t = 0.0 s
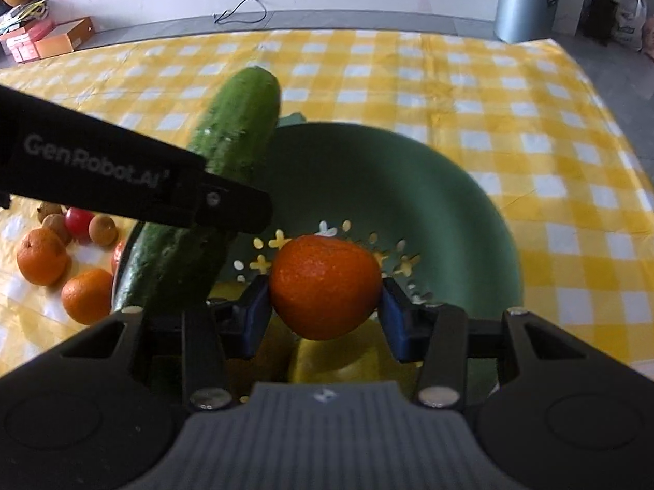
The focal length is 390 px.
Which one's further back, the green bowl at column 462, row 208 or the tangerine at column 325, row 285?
The green bowl

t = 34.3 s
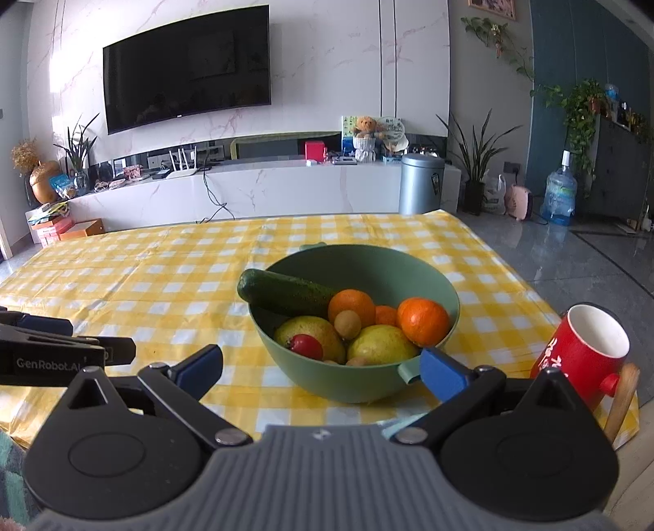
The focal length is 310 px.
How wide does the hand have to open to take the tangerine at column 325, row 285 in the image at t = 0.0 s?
Approximately 3.9 cm

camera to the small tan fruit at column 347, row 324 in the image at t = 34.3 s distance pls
Approximately 26.7 cm

